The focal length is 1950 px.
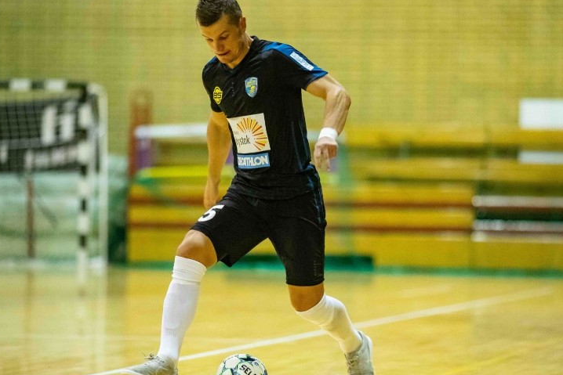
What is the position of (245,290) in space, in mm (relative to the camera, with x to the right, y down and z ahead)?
(-421, 1213, 23079)

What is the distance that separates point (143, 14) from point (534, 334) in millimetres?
18570

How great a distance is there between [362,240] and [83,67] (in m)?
6.15

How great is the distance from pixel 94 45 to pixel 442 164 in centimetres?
664

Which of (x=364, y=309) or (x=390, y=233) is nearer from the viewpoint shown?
(x=364, y=309)

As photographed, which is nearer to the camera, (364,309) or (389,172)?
(364,309)

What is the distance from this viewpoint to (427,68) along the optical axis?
104 ft

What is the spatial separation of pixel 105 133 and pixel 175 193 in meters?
1.45

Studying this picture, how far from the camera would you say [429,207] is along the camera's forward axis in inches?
1179

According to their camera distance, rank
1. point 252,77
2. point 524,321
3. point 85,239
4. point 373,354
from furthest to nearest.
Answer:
point 85,239 > point 524,321 > point 373,354 > point 252,77

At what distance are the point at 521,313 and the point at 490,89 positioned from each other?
13.4 metres

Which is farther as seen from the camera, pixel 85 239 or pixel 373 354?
pixel 85 239

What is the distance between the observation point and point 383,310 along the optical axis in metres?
18.7

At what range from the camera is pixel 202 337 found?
48.1 ft

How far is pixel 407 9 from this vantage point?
3182 centimetres

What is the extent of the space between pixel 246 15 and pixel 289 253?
23194 mm

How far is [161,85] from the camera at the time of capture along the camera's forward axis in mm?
32855

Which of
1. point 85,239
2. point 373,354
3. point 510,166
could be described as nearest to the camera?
point 373,354

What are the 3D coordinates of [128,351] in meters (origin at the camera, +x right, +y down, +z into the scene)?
(-1.02, 1.09, 12.95)

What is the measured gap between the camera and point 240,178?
31.7ft

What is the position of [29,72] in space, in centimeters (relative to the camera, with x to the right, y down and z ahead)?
(-425, -195, 3299)

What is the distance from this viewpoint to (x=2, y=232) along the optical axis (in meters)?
29.1

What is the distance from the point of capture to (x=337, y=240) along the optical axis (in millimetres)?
30058
